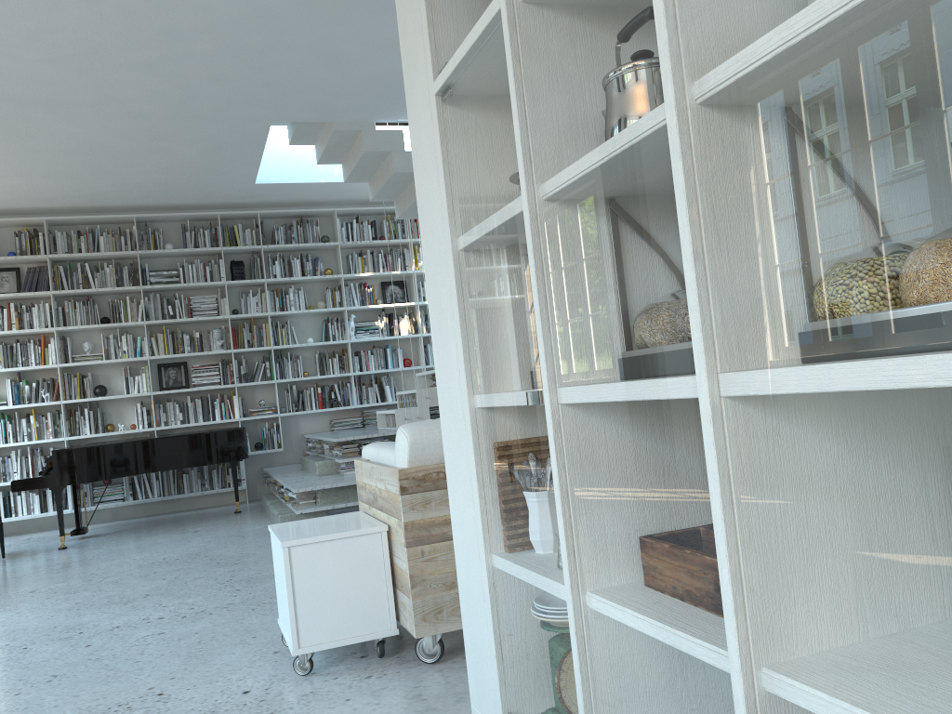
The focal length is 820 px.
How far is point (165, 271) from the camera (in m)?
8.784
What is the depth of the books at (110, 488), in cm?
849.2
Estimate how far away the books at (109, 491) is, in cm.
849.2
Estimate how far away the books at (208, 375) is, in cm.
886.1
